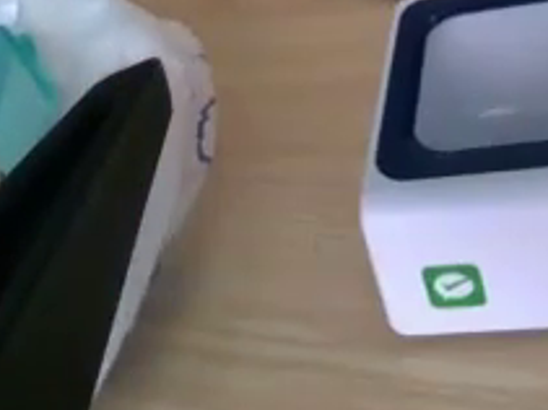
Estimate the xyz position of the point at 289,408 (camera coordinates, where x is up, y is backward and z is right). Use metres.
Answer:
(-0.064, -0.278, 0.007)

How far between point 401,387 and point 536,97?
3.92 inches

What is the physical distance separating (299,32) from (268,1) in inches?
2.05

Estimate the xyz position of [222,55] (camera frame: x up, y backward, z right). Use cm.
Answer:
(8.2, -48.0, -2.7)

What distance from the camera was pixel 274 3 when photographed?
506 mm

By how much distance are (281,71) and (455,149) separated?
203 millimetres

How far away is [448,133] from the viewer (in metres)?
0.261

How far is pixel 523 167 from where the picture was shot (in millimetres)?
236

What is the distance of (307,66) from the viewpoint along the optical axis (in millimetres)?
438

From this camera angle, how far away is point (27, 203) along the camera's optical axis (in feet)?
0.325

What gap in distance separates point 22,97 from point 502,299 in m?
0.264

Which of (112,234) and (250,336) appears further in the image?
(250,336)

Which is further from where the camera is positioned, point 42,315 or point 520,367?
point 520,367

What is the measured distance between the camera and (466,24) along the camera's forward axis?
293 mm

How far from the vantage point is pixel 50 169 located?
4.06 inches

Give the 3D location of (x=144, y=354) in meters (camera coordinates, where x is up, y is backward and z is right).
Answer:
(-0.053, -0.324, -0.044)

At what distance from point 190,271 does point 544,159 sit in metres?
0.162

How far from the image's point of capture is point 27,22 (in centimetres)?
44.6

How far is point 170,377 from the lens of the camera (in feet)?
1.014

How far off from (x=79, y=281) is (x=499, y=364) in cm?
19.0
